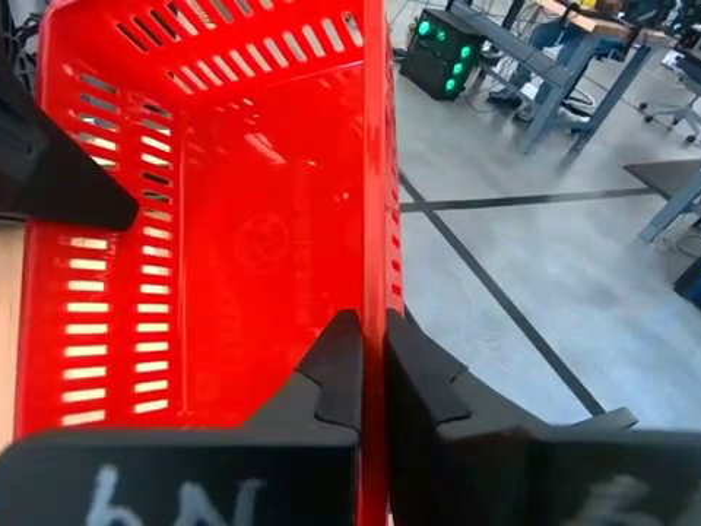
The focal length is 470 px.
What's the 3D distance the point at column 222, row 173 to the point at column 409, row 276? Round it. Tell me briefly.
~168 cm

Find which of the point at column 409, row 276 and the point at column 546, row 418 lies farther from the camera. Tell me briefly.
The point at column 409, row 276, I'd say.

Tell which is farther away: the point at column 649, row 151 or the point at column 142, row 101. Answer in a sentence.
The farther one is the point at column 649, row 151.

From where this photo was taken, how far away is the point at column 535, row 171? Round it. Tell me briefly.
Around 287 cm.

Find the depth of the point at column 263, row 287. Round it. Answer in a sentence.
The point at column 263, row 287 sits about 18 cm away.

